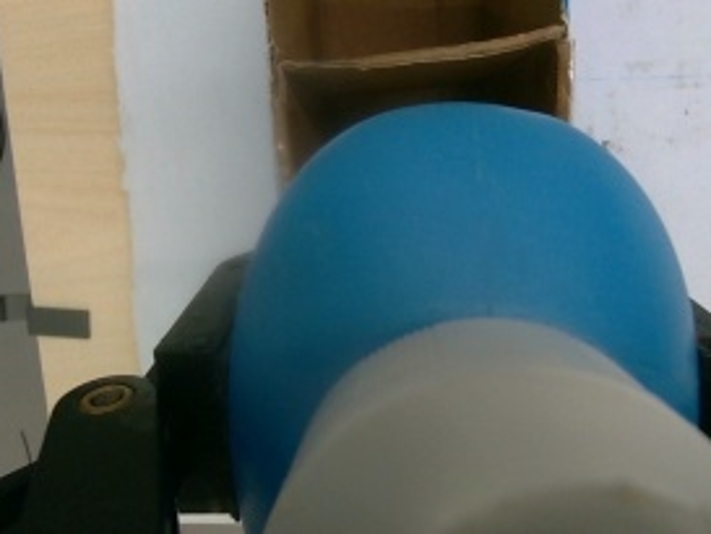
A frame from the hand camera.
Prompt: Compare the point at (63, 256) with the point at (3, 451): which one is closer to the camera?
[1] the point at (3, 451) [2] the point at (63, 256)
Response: [2] the point at (63, 256)

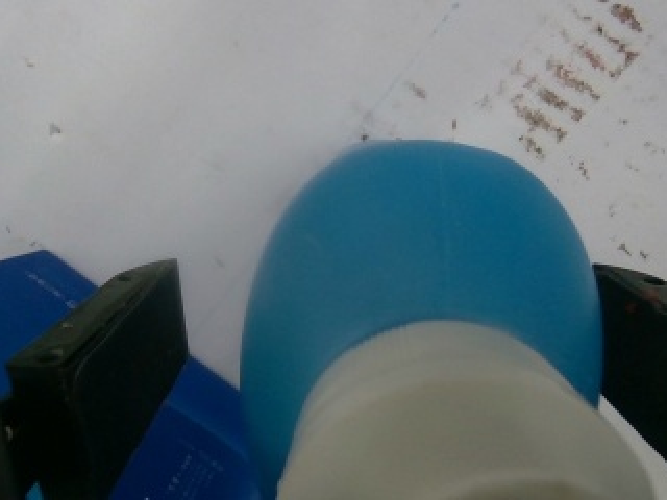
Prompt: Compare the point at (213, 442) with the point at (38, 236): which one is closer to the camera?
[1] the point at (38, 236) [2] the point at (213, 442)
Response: [2] the point at (213, 442)

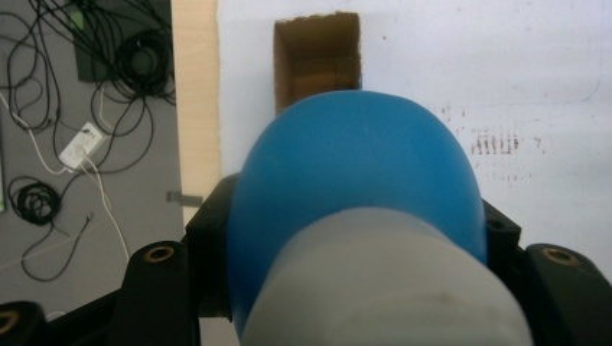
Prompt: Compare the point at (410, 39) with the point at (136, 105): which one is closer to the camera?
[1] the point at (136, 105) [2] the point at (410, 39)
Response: [2] the point at (410, 39)

